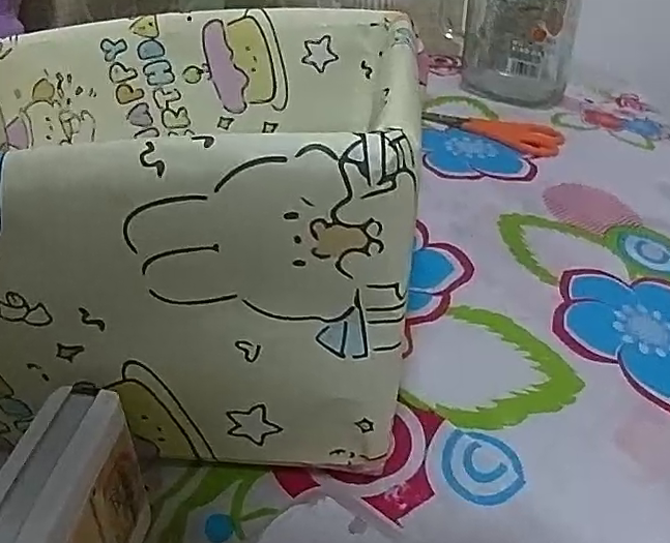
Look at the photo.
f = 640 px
pixel (472, 352) distance to camera (cm) = 21.5
camera depth of pixel (104, 386) (cm) = 15.0
pixel (341, 325) depth (cm) = 13.8
pixel (21, 171) distance to camera (cm) = 11.9
farther target (pixel (421, 306), pixel (521, 443)) = pixel (421, 306)
spatial distance pixel (21, 171) to pixel (472, 352) (cm) = 15.5
distance camera to pixel (365, 65) (cm) = 25.0
line length pixel (341, 325) to pixel (104, 386) (cm) = 6.2
